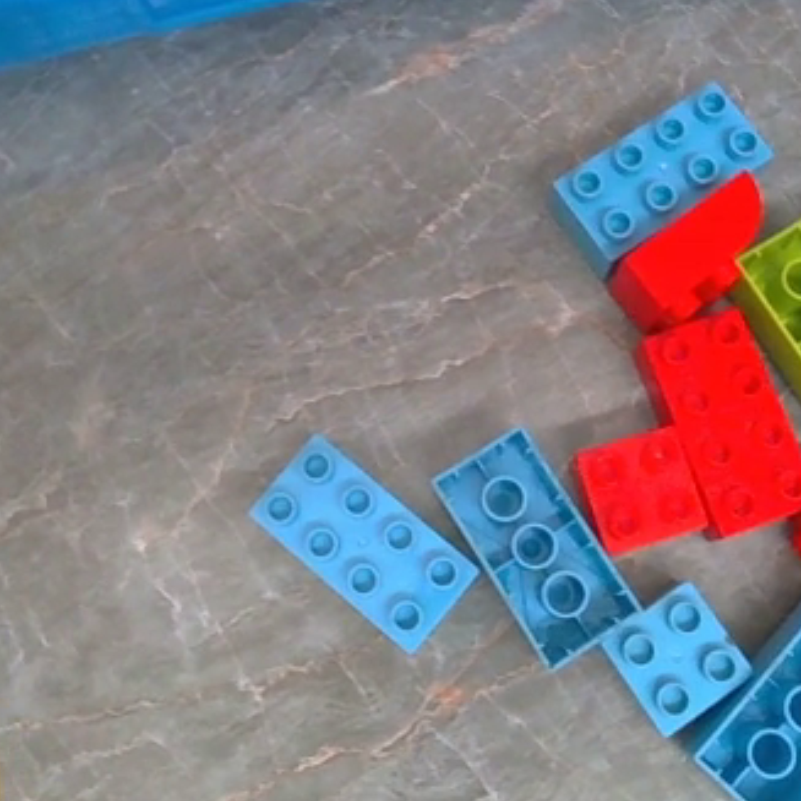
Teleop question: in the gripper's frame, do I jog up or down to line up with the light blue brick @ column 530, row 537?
Down.
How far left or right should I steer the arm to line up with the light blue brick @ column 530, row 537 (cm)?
2.6 cm to the right.
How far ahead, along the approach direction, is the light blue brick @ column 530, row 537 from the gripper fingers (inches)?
About 6.6 in.
